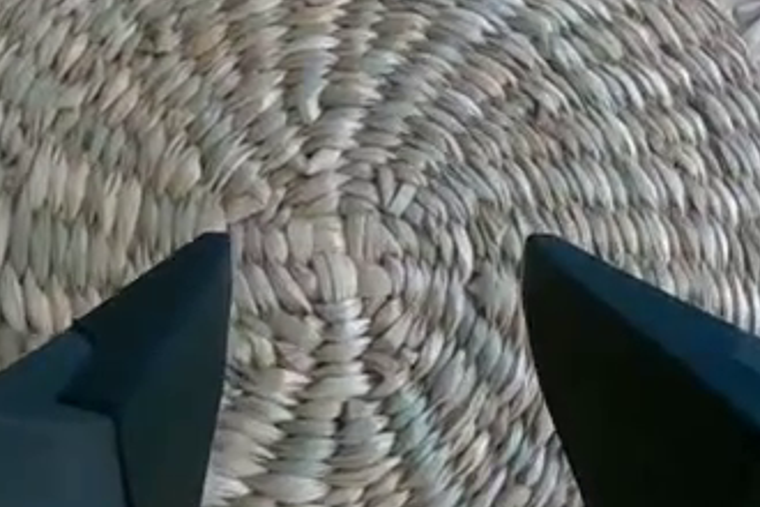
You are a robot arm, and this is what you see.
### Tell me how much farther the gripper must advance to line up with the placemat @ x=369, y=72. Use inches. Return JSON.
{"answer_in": 2.8}

